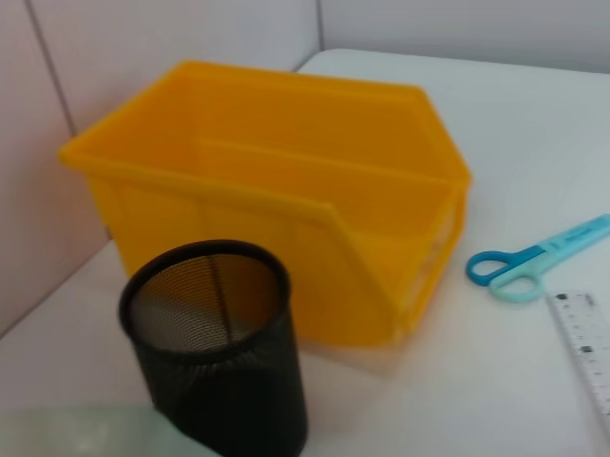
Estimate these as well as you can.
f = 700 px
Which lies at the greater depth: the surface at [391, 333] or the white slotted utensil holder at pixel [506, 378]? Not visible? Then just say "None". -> None
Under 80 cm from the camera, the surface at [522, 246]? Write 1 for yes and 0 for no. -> 1
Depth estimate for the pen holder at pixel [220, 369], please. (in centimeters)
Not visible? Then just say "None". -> 30.2 cm
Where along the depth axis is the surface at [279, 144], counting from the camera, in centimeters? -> 49.1 cm
